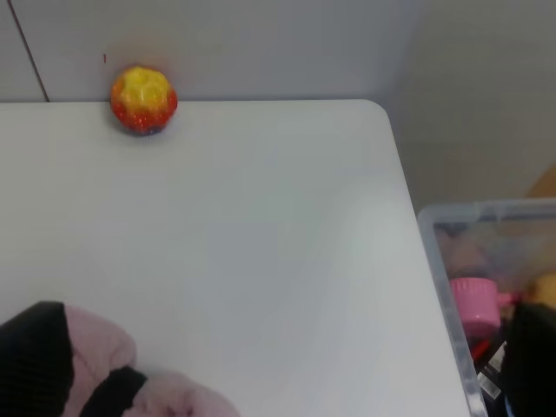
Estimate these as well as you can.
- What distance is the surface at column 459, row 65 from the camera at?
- 0.589 m
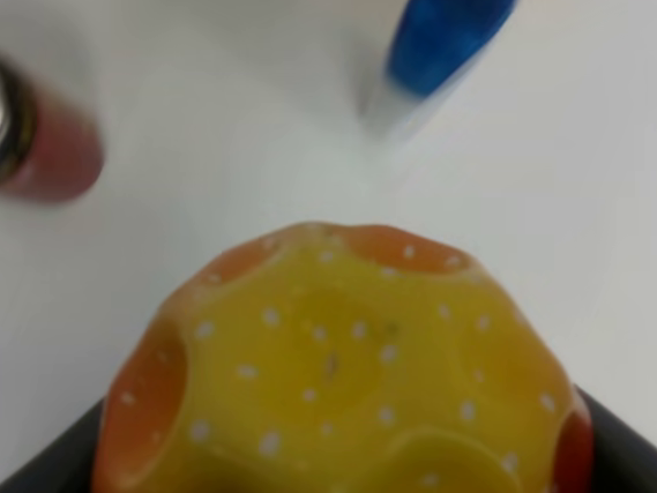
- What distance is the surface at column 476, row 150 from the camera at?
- 0.379 m
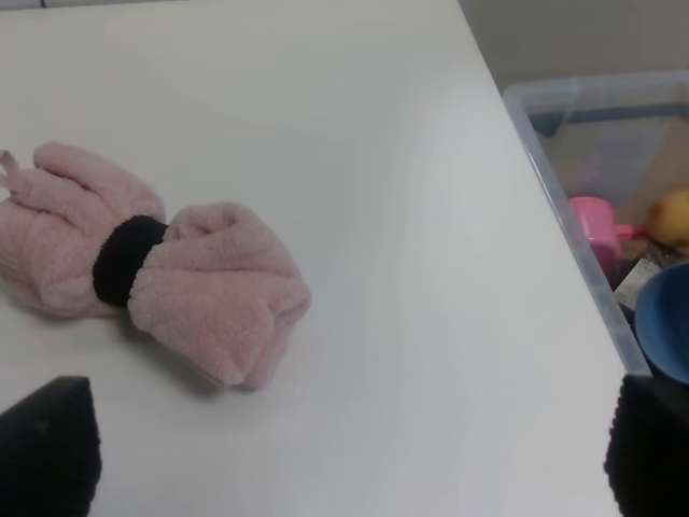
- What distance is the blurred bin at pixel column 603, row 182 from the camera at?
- 0.714 m
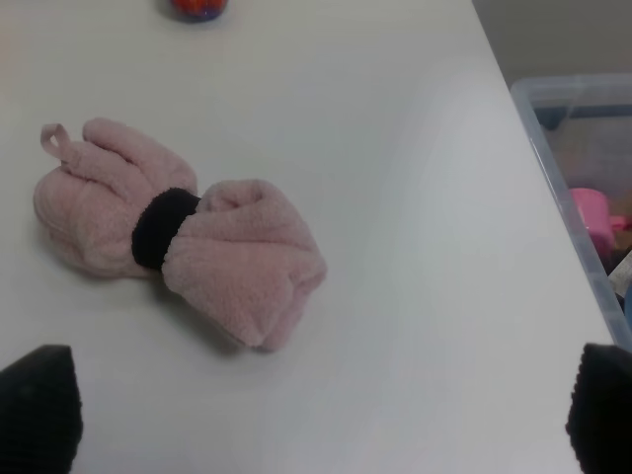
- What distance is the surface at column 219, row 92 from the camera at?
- 0.522 m
